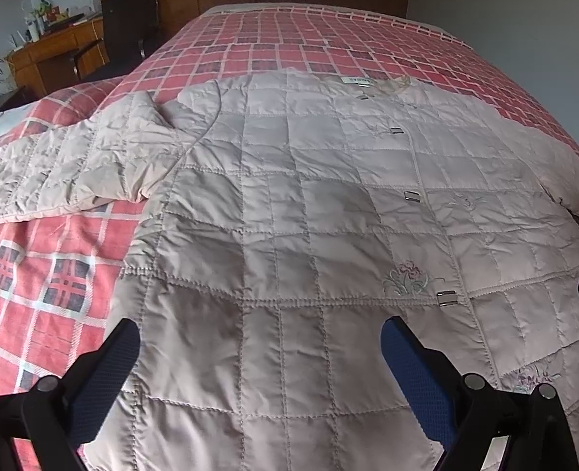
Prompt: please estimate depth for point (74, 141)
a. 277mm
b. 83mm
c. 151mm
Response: a.

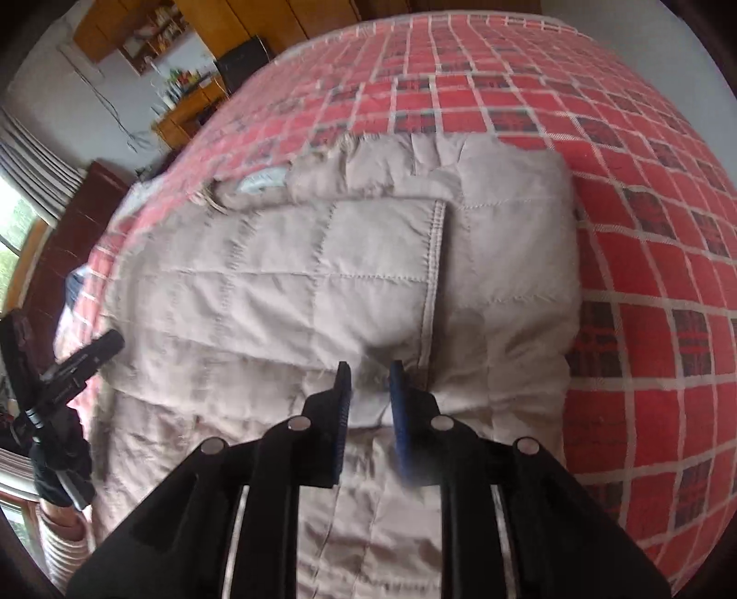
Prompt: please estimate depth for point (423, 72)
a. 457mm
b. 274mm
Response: b.

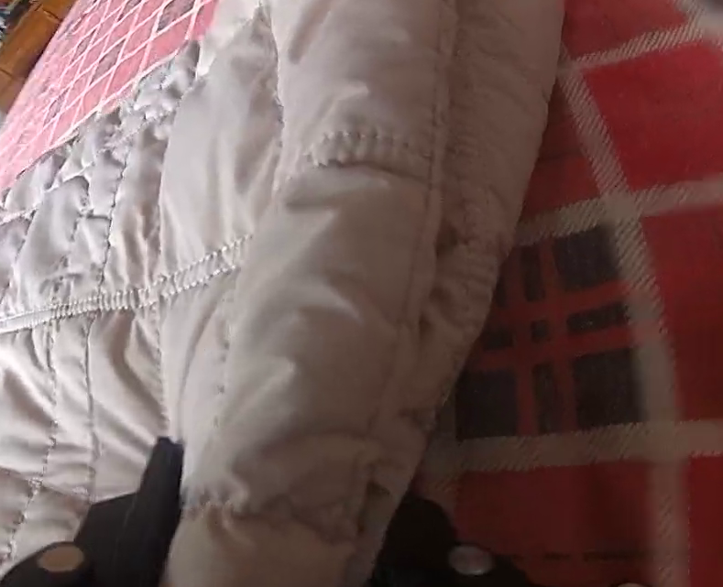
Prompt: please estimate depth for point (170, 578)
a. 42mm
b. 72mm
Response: b.

